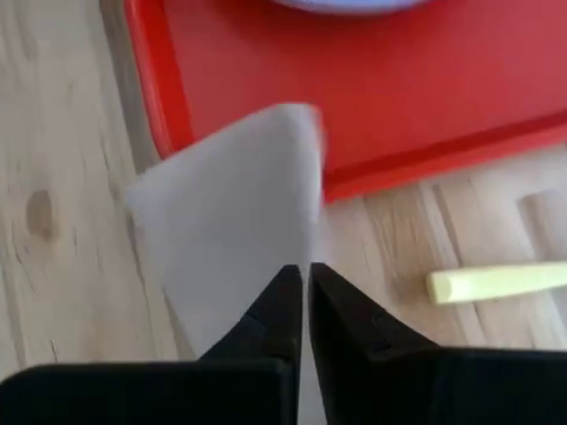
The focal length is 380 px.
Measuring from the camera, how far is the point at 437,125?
247 millimetres

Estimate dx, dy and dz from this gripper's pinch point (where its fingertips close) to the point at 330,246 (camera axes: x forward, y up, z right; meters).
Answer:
(0.124, -0.001, 0.022)

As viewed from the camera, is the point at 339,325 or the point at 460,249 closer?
the point at 339,325

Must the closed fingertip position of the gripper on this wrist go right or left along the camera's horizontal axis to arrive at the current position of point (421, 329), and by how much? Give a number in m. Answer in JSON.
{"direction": "right", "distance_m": 0.074}

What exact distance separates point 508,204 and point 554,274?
47mm

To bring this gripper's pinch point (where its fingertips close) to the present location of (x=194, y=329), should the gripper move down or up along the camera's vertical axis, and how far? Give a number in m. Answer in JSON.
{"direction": "down", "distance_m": 0.048}

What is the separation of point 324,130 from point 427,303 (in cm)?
12.2

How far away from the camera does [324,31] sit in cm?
25.9

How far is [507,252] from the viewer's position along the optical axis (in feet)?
0.770

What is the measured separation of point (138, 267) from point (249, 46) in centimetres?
16.1

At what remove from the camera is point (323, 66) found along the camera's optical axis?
0.254 m

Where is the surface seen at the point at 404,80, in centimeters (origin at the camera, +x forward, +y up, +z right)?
(25.3, 8.6, 7.8)

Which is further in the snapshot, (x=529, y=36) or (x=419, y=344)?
(x=529, y=36)

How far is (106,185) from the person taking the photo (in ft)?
0.781

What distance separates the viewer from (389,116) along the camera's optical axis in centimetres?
24.8

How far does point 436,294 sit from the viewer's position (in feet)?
0.716

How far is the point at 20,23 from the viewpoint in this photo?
0.259 metres

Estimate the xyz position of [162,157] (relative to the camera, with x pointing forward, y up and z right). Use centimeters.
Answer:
(22.0, 3.2, -7.1)

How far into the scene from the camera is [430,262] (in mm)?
233

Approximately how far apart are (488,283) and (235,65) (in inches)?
8.07

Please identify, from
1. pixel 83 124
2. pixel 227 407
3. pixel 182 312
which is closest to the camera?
pixel 227 407

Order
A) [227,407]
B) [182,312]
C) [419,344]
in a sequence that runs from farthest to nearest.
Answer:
[182,312], [419,344], [227,407]

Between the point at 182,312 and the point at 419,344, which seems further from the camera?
the point at 182,312

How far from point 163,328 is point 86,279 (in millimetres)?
57

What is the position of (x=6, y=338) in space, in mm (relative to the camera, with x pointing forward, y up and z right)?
(219, -75, -166)

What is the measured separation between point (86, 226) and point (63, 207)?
0.020 metres

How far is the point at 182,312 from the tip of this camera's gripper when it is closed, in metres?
0.131
